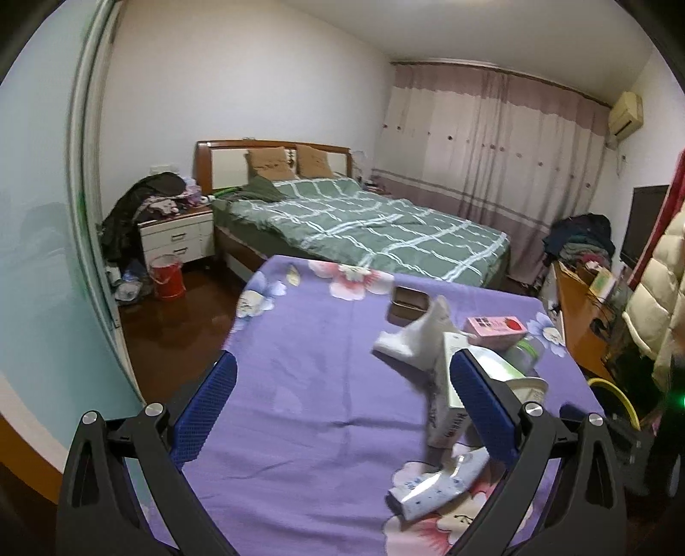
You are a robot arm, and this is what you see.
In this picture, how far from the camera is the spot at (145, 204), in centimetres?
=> It's roughly 137.7 centimetres from the lens.
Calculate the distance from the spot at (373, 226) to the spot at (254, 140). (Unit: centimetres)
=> Close to 152.7 centimetres.
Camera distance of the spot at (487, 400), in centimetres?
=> Close to 7.4 centimetres.
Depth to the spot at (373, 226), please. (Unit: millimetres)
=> 1519 millimetres from the camera.
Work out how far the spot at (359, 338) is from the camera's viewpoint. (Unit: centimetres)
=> The depth is 38.3 centimetres.
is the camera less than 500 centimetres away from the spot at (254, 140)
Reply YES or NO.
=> YES.
